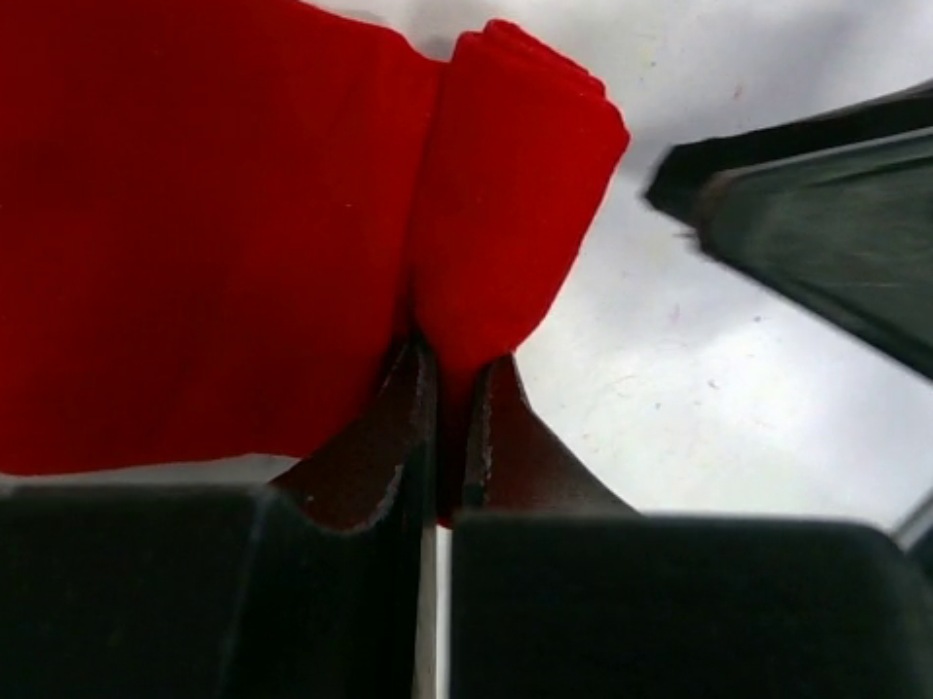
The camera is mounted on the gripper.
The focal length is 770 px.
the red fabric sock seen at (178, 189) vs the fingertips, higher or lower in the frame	Higher
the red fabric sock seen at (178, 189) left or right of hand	Left
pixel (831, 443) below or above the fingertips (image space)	Below
